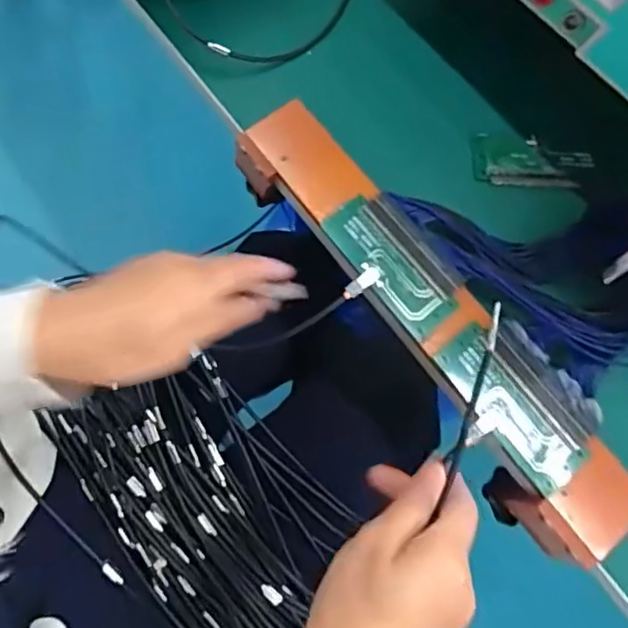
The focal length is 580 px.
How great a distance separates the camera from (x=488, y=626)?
1.734 meters

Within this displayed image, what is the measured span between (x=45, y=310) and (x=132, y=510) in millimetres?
202

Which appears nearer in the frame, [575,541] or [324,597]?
[324,597]

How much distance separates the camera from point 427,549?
347mm

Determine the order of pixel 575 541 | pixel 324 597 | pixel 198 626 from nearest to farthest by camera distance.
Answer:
pixel 324 597 < pixel 575 541 < pixel 198 626

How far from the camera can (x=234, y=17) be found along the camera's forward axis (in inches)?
16.62

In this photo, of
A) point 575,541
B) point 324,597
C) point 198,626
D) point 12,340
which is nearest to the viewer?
point 12,340

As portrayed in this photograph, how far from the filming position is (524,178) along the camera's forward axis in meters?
0.428

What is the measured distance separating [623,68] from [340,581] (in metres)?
0.333

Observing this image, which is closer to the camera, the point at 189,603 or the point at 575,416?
the point at 575,416

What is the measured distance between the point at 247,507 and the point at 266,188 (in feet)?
0.780

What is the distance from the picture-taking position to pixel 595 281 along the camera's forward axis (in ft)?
1.330

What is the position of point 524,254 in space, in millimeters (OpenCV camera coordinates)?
(142, -48, 418)

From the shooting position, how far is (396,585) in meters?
0.337

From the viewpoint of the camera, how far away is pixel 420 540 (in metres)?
0.354

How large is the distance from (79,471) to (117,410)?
0.049 meters

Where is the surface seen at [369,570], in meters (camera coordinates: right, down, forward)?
(0.024, 0.122, 0.343)

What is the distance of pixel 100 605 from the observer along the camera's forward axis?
411 mm

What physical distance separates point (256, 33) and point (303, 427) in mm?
336

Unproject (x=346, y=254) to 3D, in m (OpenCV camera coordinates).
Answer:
(0.019, -0.046, 0.405)

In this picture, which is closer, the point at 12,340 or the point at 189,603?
the point at 12,340

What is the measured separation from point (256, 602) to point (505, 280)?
286 millimetres

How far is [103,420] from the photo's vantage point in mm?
470
